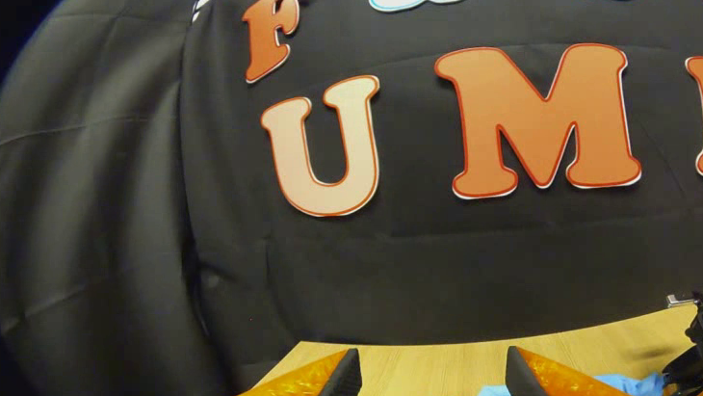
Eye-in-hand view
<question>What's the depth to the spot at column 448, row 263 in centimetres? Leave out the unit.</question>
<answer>58.7</answer>
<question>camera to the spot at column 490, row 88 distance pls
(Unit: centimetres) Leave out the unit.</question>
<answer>49.9</answer>
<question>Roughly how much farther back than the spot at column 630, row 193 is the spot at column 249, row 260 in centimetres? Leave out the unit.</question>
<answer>36.0</answer>
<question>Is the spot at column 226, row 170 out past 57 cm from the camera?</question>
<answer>Yes.</answer>
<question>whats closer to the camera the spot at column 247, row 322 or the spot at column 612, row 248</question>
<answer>spot at column 612, row 248</answer>
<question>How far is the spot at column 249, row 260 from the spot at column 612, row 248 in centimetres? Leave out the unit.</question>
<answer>85.7</answer>
